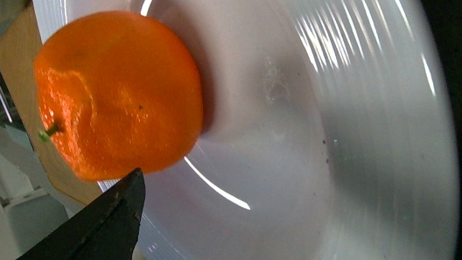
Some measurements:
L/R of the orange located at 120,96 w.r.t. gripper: left
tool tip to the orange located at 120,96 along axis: 30 mm
